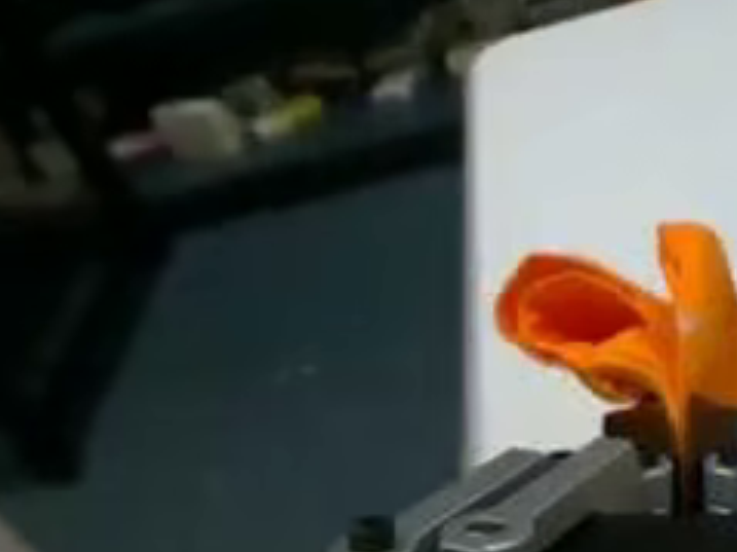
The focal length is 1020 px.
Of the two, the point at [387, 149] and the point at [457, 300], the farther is the point at [387, 149].
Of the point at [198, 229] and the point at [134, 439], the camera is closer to the point at [134, 439].
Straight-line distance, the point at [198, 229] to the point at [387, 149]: forty-one centimetres.
